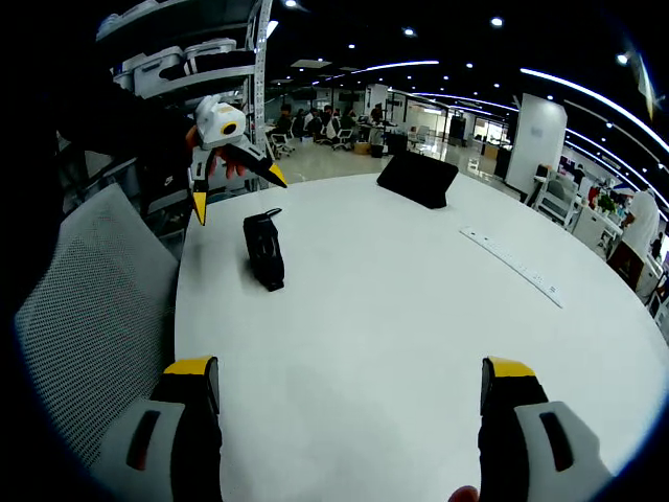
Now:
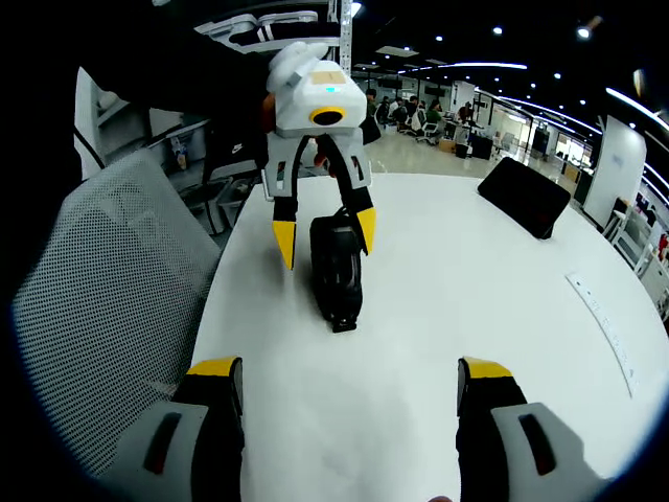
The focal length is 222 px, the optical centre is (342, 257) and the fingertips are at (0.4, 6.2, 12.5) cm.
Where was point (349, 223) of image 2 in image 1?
[268, 216]
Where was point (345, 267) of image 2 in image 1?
[267, 241]
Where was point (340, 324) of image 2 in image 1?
[272, 285]
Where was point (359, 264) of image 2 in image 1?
[276, 241]
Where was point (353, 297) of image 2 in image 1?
[277, 262]
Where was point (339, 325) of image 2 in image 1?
[271, 286]
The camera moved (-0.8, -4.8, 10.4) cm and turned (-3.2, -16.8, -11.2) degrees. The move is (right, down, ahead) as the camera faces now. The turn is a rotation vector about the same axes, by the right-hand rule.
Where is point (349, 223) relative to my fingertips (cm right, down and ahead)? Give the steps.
In image 1: (268, 216)
Lens distortion: too large to triangulate
Depth by eye ≈ 21.2 cm
Right of the camera = (x - centre x) * depth / focal length = (349 - 342) * 21.2 / 222 = 0.7 cm
Down from the camera = (y - centre y) * depth / focal length = (223 - 257) * 21.2 / 222 = -3.2 cm
Offset = (right, down, depth) - fingertips = (0.7, -3.2, 21.2) - (0.4, 6.2, 12.5) = (0.3, -9.4, 8.7) cm
Would the fingertips close on that exact spot? no
